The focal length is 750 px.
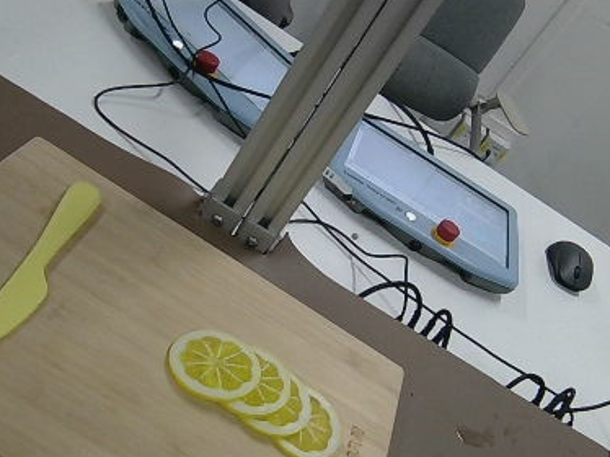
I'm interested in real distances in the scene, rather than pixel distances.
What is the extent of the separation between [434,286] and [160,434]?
556mm

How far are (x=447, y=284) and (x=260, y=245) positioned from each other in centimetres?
40.5

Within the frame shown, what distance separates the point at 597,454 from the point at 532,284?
423mm

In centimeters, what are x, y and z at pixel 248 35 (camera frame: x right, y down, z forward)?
(-8.0, -27.6, 109.7)

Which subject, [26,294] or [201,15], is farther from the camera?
[201,15]

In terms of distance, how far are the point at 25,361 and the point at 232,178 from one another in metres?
0.23

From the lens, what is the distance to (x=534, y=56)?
7.896 ft

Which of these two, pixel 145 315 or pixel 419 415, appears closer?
pixel 145 315

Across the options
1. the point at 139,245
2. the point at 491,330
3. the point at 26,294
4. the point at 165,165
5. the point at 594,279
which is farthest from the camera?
the point at 594,279

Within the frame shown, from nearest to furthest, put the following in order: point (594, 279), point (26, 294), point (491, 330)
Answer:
point (26, 294)
point (491, 330)
point (594, 279)

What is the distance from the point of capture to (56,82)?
0.83 meters

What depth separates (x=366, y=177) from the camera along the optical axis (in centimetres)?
97.9

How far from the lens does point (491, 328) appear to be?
3.032ft

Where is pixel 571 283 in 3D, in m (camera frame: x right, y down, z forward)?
(0.397, 0.081, 1.111)

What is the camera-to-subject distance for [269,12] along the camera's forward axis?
1303mm

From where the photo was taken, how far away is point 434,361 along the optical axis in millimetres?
637

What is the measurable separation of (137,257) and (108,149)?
0.421 ft

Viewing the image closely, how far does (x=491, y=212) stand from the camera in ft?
3.59

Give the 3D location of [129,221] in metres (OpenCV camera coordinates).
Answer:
(-0.125, -0.005, 0.541)

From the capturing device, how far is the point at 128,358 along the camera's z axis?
1.486 ft

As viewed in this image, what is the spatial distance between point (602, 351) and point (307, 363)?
2.146 feet

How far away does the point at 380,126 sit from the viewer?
110.6 centimetres

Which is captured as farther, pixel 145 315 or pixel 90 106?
pixel 90 106
